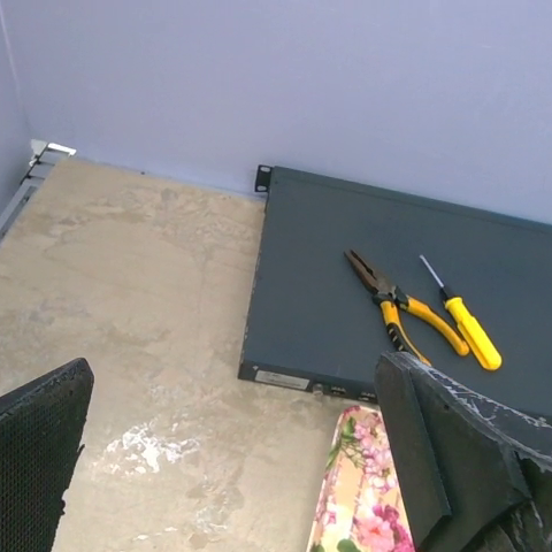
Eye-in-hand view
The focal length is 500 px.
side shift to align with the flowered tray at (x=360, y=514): right: 8.7 centimeters
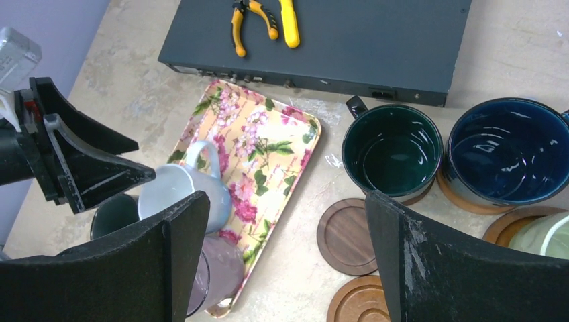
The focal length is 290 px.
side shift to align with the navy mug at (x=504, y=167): right: 22.6 centimeters
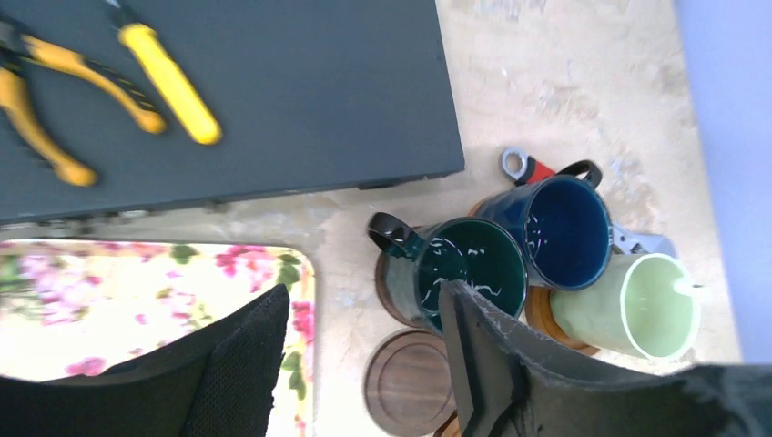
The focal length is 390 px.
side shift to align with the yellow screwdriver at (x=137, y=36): left: 15.2 centimeters
